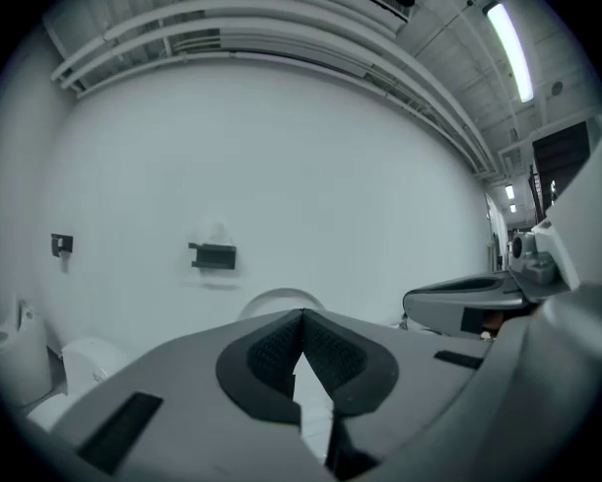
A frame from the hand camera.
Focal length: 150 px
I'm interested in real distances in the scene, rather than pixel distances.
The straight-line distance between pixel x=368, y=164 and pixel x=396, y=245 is 54.7cm.
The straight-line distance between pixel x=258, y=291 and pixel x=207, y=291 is 22.1cm.
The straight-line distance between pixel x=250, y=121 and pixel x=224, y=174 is 35.4cm.
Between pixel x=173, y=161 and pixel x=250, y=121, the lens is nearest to pixel x=173, y=161.
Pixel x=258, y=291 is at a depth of 61.2cm.
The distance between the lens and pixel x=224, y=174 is 60.3cm.
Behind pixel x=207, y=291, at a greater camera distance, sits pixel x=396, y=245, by 27.7cm.
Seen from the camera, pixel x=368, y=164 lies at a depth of 83.2cm.
